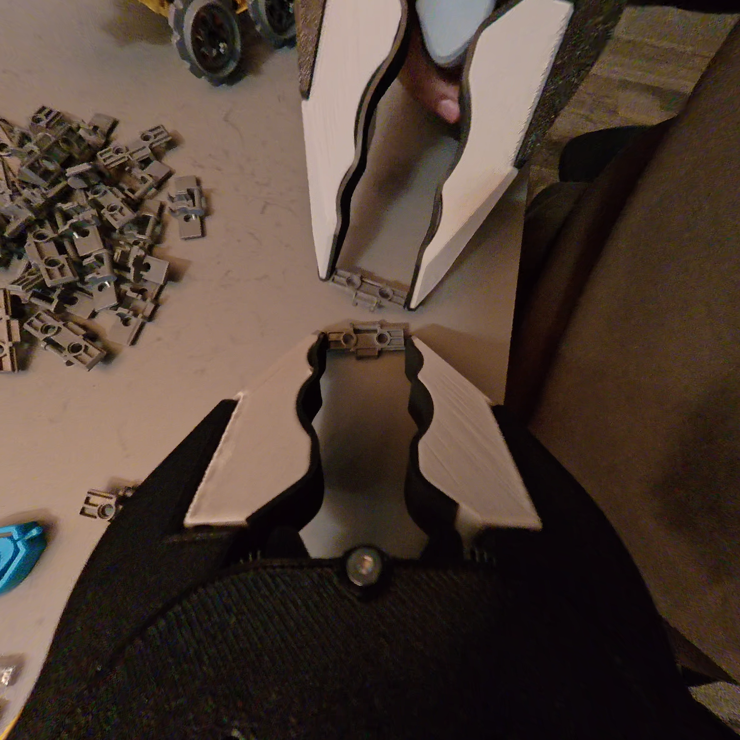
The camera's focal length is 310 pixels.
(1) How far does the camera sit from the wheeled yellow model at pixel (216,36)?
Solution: About 16.8 cm
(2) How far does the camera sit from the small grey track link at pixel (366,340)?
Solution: About 15.1 cm
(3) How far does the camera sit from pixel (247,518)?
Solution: About 6.3 cm
